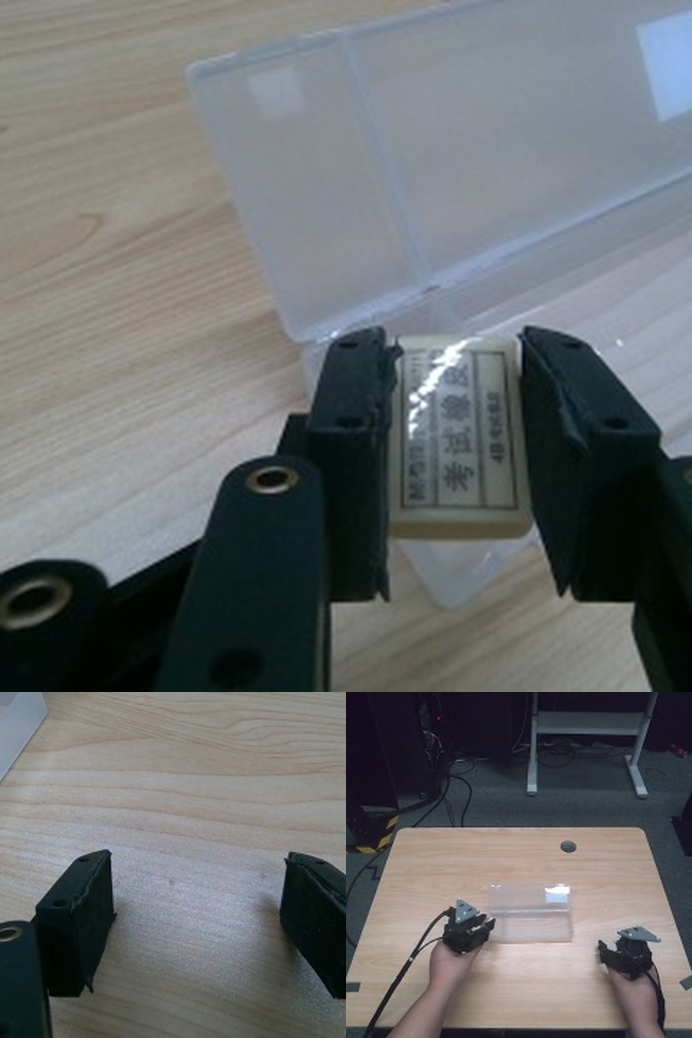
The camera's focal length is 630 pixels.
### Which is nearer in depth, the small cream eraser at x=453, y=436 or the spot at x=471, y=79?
the small cream eraser at x=453, y=436

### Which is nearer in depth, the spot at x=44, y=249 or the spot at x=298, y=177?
the spot at x=298, y=177

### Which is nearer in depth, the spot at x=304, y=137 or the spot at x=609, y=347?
the spot at x=304, y=137

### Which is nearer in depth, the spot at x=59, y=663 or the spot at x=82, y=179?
the spot at x=59, y=663

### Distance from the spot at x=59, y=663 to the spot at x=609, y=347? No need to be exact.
about 17 centimeters

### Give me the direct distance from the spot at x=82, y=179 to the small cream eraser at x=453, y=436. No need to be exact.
about 18 centimeters

